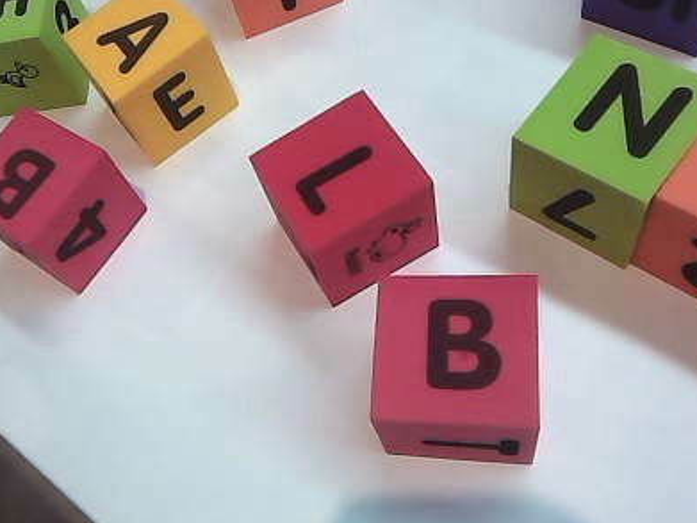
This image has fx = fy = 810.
[request] I'd like to know the width of the green block at pixel (614, 127).
[reply] 1.9 in
[request] what depth is the red block at pixel (457, 338) at
[reply] 10.3 in
[request] 4.5 in wide hole, the red block at pixel (457, 338) pass or not
[reply] yes
[request] Report the depth value at the green block at pixel (614, 127).
[reply] 10.8 in
